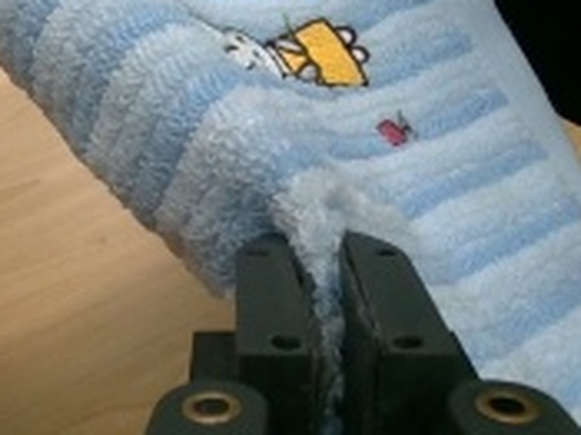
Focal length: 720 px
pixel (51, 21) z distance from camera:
13.0 cm
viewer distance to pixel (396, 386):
7.9 cm
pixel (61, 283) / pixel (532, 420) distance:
29.5 cm
